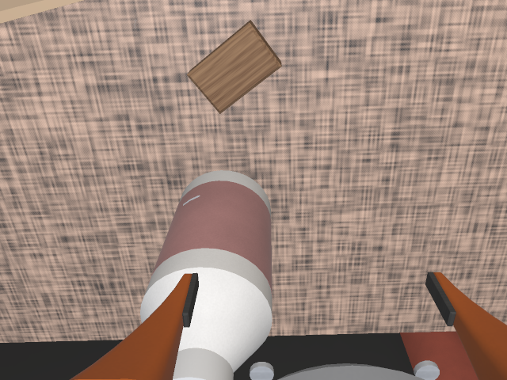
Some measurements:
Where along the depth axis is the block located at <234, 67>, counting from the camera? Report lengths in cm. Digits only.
22.7
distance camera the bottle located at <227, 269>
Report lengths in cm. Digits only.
18.8
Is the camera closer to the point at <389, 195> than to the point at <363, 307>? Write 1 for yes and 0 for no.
1
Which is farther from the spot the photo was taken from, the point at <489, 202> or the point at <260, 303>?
point at <489, 202>
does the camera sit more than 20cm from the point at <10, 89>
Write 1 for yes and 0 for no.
1
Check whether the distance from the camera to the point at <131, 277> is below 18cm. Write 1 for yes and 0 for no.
0
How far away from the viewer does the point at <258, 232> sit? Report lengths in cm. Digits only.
22.9
